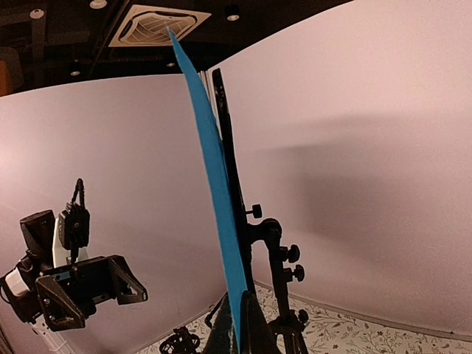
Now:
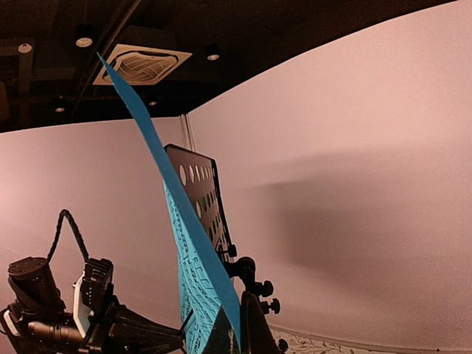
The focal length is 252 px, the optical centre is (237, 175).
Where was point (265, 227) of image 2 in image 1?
[285, 190]
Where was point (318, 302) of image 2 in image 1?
[334, 272]
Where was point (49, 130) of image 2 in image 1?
[61, 89]
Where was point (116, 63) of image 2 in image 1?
[133, 24]
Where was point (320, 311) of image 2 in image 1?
[336, 281]
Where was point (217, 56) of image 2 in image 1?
[237, 16]
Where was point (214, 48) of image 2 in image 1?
[234, 8]
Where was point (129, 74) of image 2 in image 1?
[146, 35]
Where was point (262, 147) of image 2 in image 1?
[285, 105]
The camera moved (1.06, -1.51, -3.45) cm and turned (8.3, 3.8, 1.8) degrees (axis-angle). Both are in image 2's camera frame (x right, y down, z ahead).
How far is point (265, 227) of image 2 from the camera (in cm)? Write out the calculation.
Match in image 1: (285, 190)
Lens distortion: small
With the camera's turn undone = (285, 190) rotated by (-8.3, -3.8, -1.8) degrees = (270, 226)
Parallax in x = 270 - 265 = 5 px, too small to triangulate
Depth by eye: about 85.2 cm
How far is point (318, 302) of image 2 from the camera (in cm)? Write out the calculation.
Match in image 1: (334, 272)
Lens distortion: too large to triangulate
Depth by eye: about 74.7 cm
